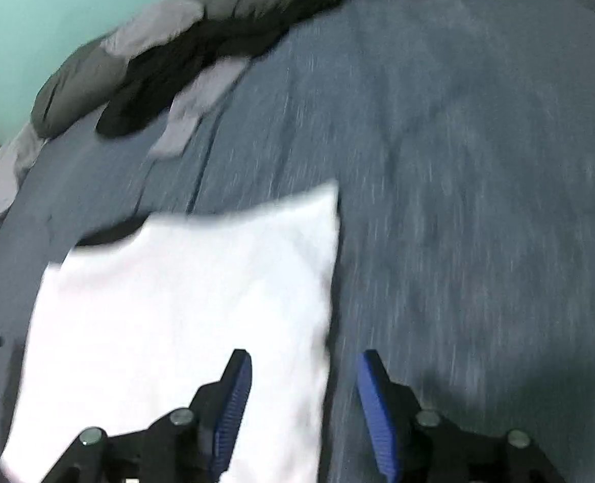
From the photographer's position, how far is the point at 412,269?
19.9cm

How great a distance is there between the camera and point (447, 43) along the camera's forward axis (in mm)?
334

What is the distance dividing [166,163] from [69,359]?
0.922 feet

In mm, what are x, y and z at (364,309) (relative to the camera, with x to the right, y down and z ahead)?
(43, 44, 198)

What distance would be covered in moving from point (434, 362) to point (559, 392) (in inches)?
3.32

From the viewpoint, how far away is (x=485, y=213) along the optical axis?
0.645 ft

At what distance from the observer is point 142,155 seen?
1.479 ft

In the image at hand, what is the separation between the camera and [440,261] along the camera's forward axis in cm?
19.4

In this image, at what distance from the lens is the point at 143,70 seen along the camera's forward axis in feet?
1.833

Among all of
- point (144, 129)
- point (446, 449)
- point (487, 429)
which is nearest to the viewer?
point (446, 449)

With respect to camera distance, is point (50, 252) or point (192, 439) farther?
point (50, 252)

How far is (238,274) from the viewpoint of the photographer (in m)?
0.238

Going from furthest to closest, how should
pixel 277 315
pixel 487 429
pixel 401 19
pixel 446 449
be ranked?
1. pixel 401 19
2. pixel 277 315
3. pixel 487 429
4. pixel 446 449

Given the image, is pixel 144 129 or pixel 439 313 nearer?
pixel 439 313

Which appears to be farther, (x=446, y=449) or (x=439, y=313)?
(x=439, y=313)

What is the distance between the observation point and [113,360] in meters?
0.243

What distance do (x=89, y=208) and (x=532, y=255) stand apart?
581mm

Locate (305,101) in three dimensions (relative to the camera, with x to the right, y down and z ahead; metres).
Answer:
(0.009, -0.170, 0.353)

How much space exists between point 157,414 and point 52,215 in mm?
569

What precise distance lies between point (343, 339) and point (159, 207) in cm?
26.9

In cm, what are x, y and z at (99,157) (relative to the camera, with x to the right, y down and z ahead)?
(-41.1, -18.7, 54.7)

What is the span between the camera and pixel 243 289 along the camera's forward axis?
0.229m

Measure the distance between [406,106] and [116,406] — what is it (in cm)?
39.6
